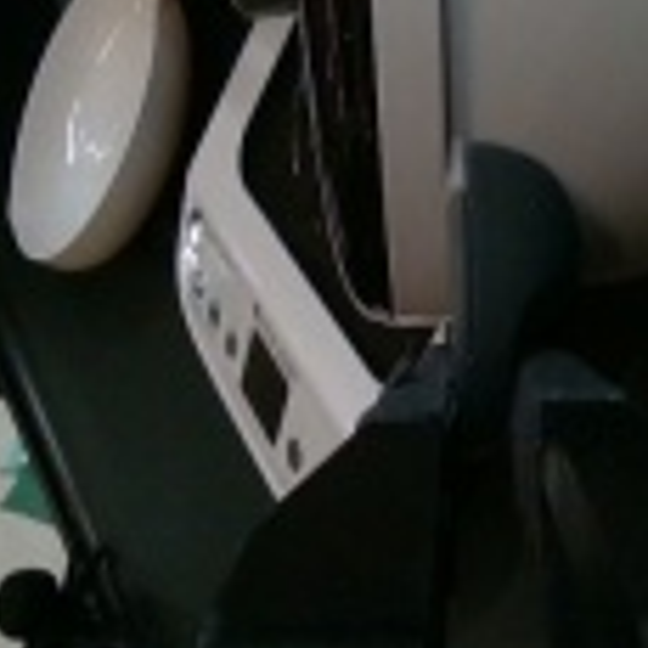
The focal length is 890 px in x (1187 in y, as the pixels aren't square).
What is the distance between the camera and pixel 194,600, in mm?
378 mm.
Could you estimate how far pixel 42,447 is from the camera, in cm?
About 49.8 cm.
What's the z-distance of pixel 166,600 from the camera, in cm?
Maybe 39.2 cm.
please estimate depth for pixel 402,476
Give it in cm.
That's 9.6 cm.
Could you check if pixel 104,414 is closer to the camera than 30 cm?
No
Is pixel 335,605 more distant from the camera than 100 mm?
No
